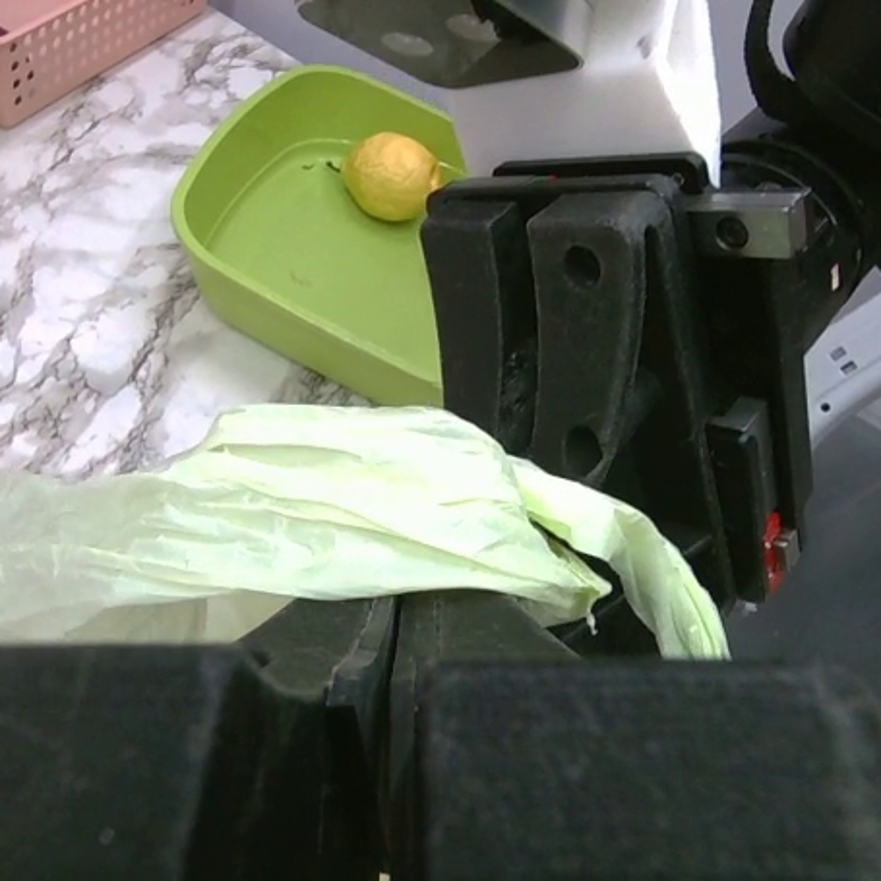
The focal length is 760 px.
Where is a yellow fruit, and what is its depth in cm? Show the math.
Pixel: (390, 173)
Opposite edges: (368, 211), (412, 140)
Apparent size = sqrt((412 - 368)^2 + (211 - 140)^2) = 84 px
Physical size: about 6.9 cm
Distance from the camera = focal length * physical size / apparent size = 760 * 6.9 / 84 = 62.4 cm
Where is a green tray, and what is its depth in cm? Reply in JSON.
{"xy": [316, 279], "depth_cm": 61.5}
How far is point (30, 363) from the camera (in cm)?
49.8
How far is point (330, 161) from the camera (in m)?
0.687
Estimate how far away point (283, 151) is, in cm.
65.9
